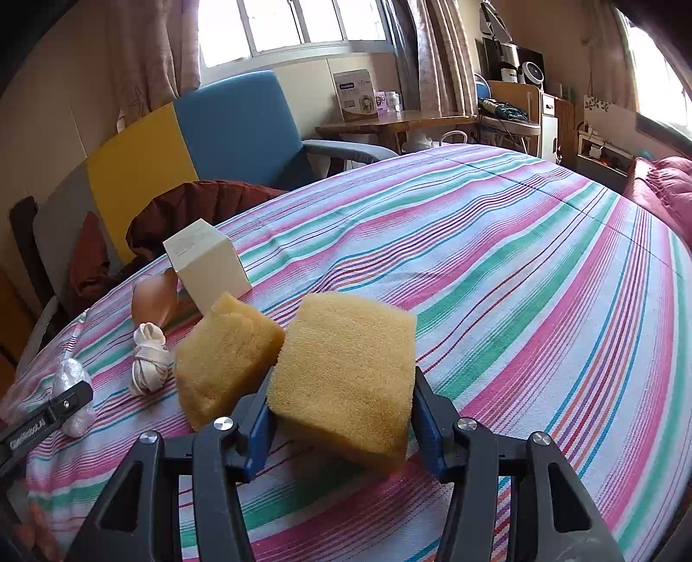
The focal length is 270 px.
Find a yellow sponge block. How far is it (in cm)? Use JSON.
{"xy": [340, 391], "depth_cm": 9.1}
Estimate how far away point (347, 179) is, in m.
0.372
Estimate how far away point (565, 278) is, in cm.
14.8
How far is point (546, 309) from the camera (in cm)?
13.4
